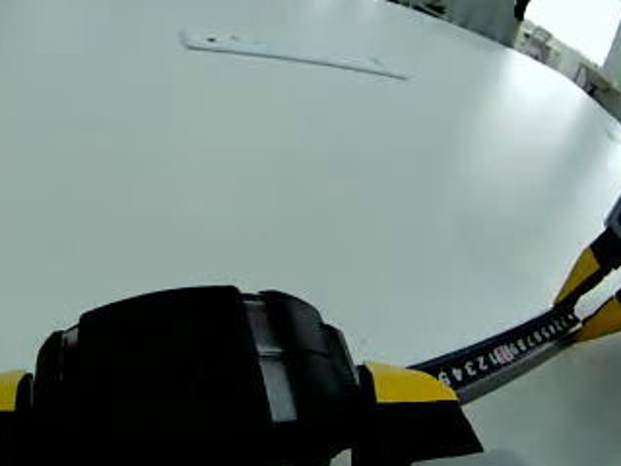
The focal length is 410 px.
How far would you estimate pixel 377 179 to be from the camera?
0.298 meters

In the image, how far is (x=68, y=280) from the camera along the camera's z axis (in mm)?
159

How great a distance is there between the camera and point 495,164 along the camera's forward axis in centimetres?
39.8

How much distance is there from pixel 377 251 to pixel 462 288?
0.061m

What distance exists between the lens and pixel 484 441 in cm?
17.2

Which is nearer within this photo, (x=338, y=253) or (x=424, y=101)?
(x=338, y=253)

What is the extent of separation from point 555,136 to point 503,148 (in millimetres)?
237

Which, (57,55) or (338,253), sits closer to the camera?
(338,253)

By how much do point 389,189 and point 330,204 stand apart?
0.190 ft

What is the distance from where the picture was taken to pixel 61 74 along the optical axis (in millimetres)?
268

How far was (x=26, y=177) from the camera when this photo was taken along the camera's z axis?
18.7cm

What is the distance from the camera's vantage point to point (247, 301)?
3.48 inches

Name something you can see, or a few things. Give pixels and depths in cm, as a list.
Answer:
- blade (499,352): 21.3 cm
- black tape measure case (196,389): 7.1 cm

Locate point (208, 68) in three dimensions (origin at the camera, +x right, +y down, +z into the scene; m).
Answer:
(-0.089, -0.148, 0.345)

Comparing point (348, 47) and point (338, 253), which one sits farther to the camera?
point (348, 47)

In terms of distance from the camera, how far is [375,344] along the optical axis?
7.67 inches

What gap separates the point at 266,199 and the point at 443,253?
0.120 m

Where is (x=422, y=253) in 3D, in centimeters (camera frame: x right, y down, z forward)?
(7.0, 1.4, 25.4)
